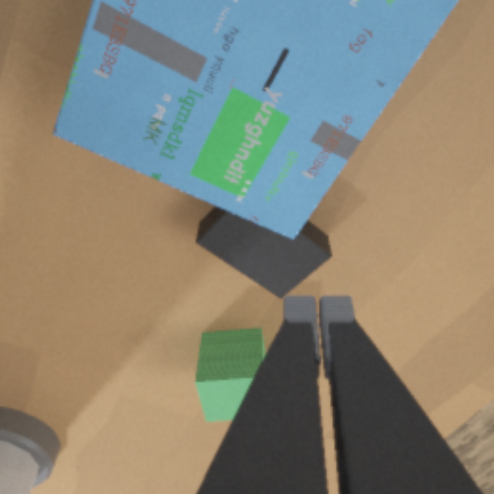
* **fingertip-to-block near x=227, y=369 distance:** 176 mm
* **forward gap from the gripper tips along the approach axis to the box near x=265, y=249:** 103 mm
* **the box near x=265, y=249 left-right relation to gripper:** left
